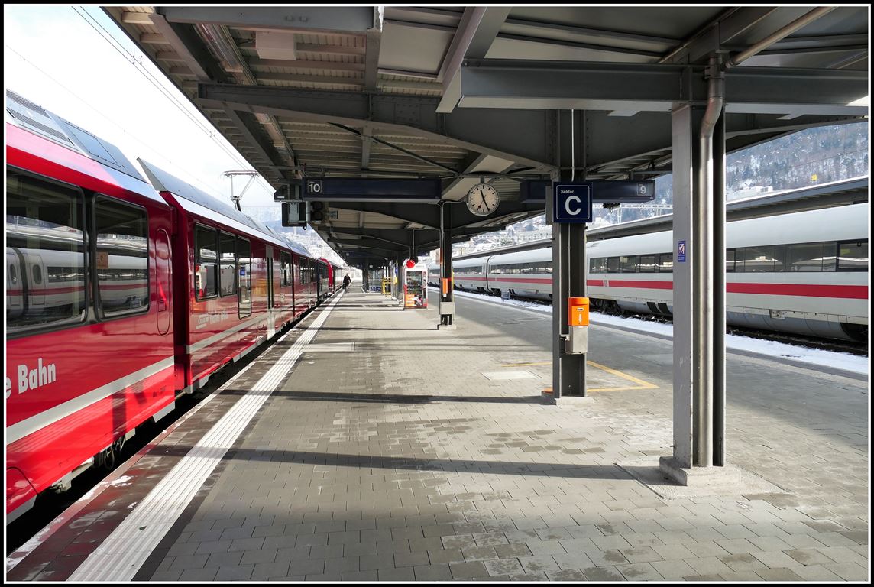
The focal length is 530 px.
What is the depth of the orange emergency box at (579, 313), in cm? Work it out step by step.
Edge pixels: (578, 297), (578, 327)
True span: about 40.5 cm
Apparent span = 327 - 297 = 30 px
Distance from the camera = focal length * true span / apparent span = 530 * 40.5 / 30 = 715.5 cm
